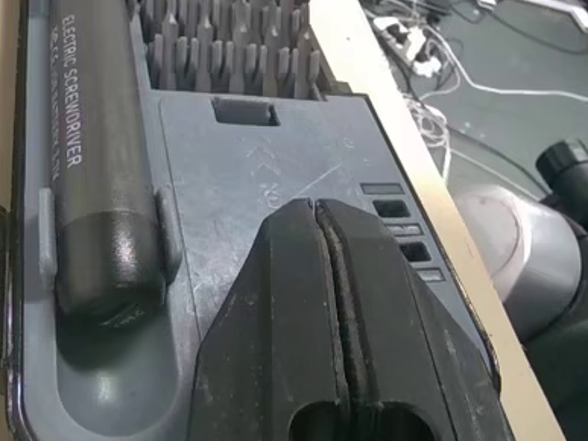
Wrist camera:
camera depth of the point at [15, 222] (centimeters) ... 9.8
distance camera to the point at [377, 298] (centimeters) ... 7.0
camera-to-point at [142, 309] distance (centimeters) ... 9.2
straight-line distance the point at [15, 222] to the point at [377, 298] (centimeters) ... 6.3
